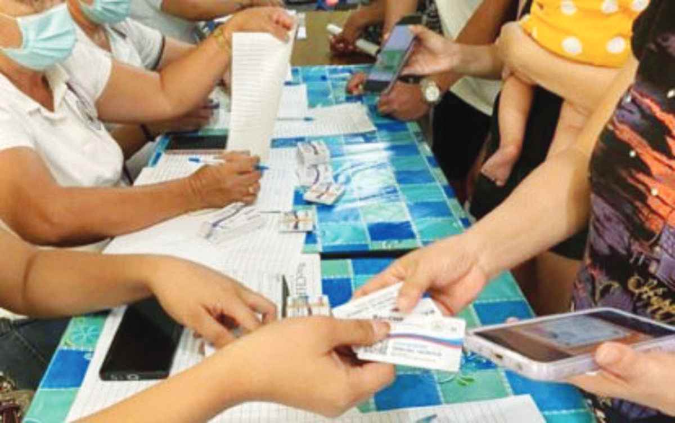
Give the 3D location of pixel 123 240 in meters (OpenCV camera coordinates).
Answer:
(-0.41, 0.06, 1.29)

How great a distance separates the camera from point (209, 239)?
1285 mm

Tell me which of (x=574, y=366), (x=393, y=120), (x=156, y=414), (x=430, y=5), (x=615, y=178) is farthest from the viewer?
(x=430, y=5)

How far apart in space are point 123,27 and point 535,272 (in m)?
1.40

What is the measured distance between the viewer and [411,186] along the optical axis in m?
1.49

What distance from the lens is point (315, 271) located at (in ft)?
3.93

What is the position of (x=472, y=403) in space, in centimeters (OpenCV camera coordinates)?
(18, 26, 90)

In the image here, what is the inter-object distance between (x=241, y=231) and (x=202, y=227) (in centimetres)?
8

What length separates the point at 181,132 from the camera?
5.90ft

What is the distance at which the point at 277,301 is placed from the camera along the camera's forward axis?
3.60ft

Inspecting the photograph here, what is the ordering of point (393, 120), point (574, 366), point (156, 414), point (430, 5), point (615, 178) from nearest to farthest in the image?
point (574, 366) → point (156, 414) → point (615, 178) → point (393, 120) → point (430, 5)

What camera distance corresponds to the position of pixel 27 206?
48.4 inches

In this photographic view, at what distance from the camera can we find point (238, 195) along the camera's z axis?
55.5 inches

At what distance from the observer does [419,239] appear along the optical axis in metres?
1.29

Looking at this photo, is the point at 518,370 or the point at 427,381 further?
the point at 427,381

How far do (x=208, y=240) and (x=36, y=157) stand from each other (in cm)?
35

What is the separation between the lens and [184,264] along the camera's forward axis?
1037 millimetres

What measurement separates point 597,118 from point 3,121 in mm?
1031

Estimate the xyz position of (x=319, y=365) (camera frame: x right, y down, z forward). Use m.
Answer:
(-0.02, 0.16, 0.72)

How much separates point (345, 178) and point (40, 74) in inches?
27.0

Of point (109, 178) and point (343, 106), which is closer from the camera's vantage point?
point (109, 178)

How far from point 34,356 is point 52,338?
0.05 meters
